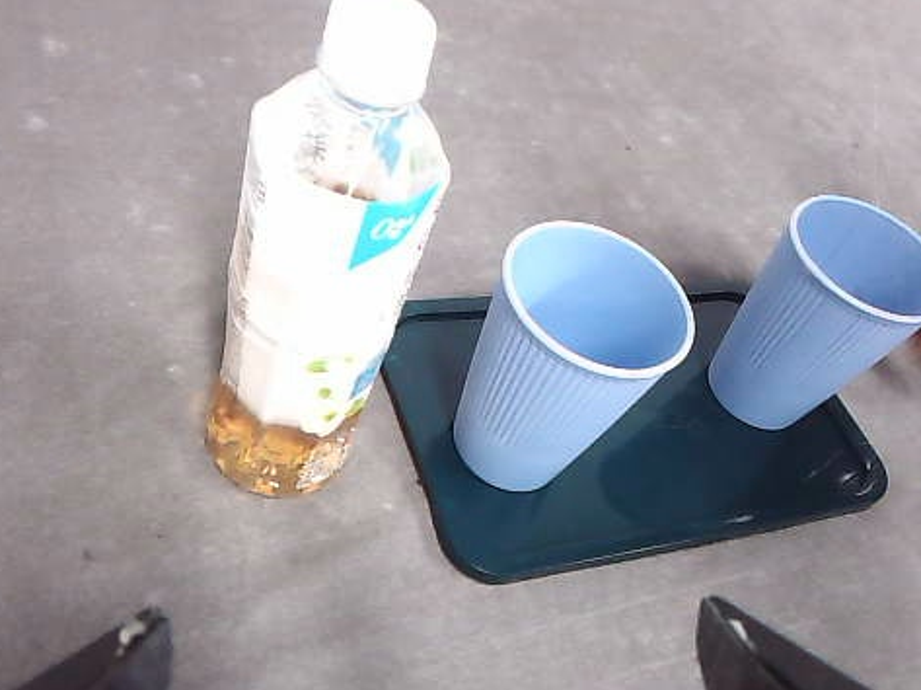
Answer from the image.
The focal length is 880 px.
- need the TCP aimed at the jasmine oolong bottle, camera frame up or down?
- up
- In which direction and by how much should the end effector translate sideways to align with the jasmine oolong bottle, in centimeters? A rough figure will do.
- 4cm left
- Which way must you shift to be aligned with the dark tray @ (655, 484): left or right?
- right
- Teleop check — nudging the hand 30cm forward, would it still be short of the jasmine oolong bottle? Write 1 for yes and 0 for no.
- 0
- Would the dark tray remain out ahead of the end effector after it moves 46cm forward? Write 1 for yes and 0 for no.
- 0
